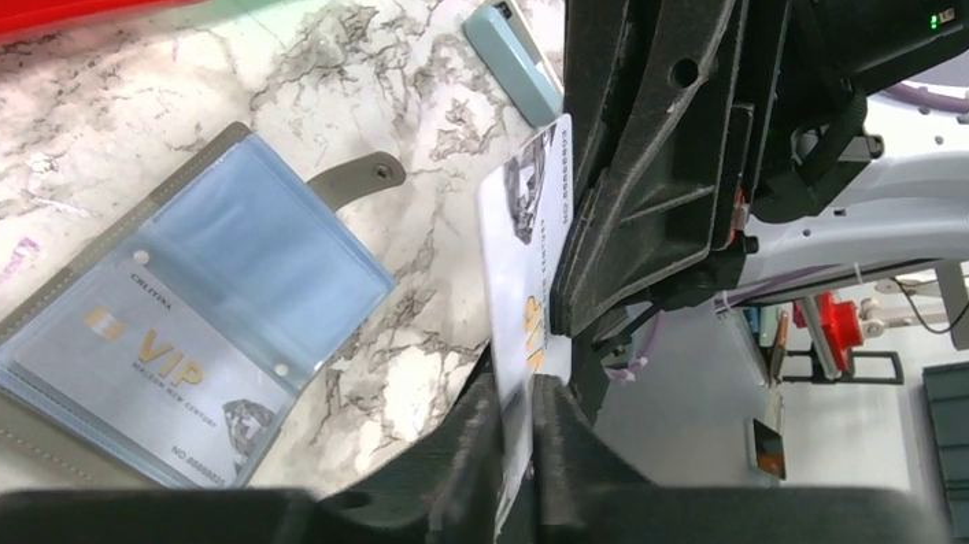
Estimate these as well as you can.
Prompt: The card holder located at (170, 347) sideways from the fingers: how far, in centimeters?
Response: Left by 14.0 cm

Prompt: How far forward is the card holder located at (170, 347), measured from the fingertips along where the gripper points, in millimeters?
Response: Roughly 57 mm

